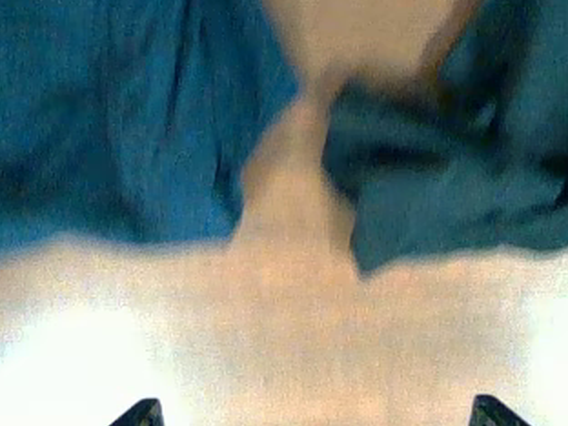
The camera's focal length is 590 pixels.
In camera coordinates, the spot at [324, 386] has a depth of 392 millimeters.
In the comparison between the spot at [217, 368] and the spot at [79, 142], the closer to the camera is the spot at [79, 142].
The real-world distance between the spot at [119, 186] and the spot at [79, 142] is approximately 35 millimeters.
Along the camera's viewing axis, the spot at [332, 139] is 346 millimeters out.
From the lens, the spot at [119, 186] is about 331 millimeters away.
Relative to the camera, the spot at [164, 215] sits at a depth of 318 millimeters.
In this image, the depth of the spot at [341, 44] is roughly 339 millimeters.
